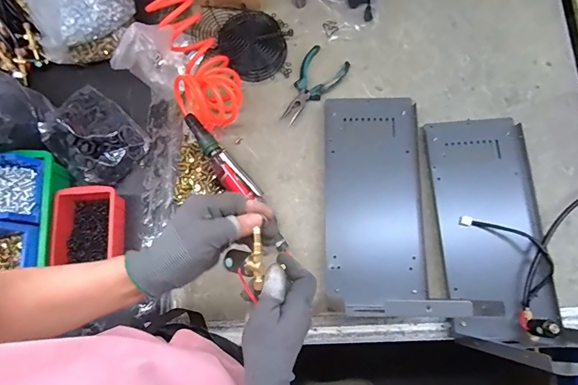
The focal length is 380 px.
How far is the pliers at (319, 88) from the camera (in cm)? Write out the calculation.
Opposite edges: (320, 47), (280, 119)
Actual span parallel to the image plane ≈ 14.3 cm
Apparent span = √((320 − 280)² + (119 − 47)²) = 82 px
Distance = focal length × actual span ÷ apparent span = 380 × 14.3 ÷ 82 = 66.3 cm
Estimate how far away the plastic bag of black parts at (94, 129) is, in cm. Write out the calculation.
Opposite edges: (54, 108), (124, 178)
Actual span parallel to the image plane ≈ 16.8 cm
Apparent span = √((124 − 54)² + (178 − 108)²) = 99 px
Distance = focal length × actual span ÷ apparent span = 380 × 16.8 ÷ 99 = 64.5 cm
